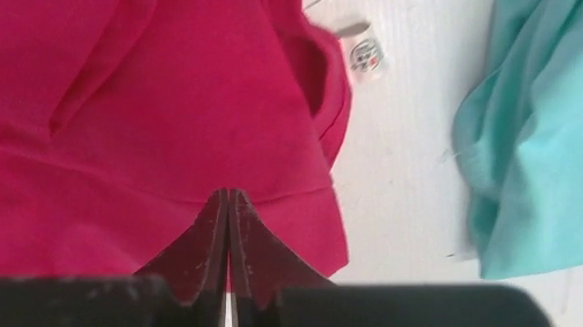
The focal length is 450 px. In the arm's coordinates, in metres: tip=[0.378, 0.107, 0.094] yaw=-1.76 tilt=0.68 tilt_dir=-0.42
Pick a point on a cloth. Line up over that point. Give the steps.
Cloth: pixel (94, 54)
Where the gripper would land: (206, 152)
Offset right in the picture ≈ -0.046 m
Offset up in the picture ≈ 0.043 m
Picture right, in the arm's axes = (cos(yaw), sin(yaw)) = (cos(-1.76), sin(-1.76)) = (-0.188, -0.982)
Picture up, in the arm's axes = (-sin(yaw), cos(yaw)) = (0.982, -0.188)
Move = offset right × picture right + offset up × picture up = -0.046 × (-0.188, -0.982) + 0.043 × (0.982, -0.188) = (0.051, 0.037) m
Target = tip + move = (0.378, 0.107) + (0.051, 0.037) = (0.429, 0.144) m
Distance to move = √(0.051² + 0.037²) = 0.063 m
Lined up before moving (within 0.02 m)? 0.063 ≥ 0.02, so no
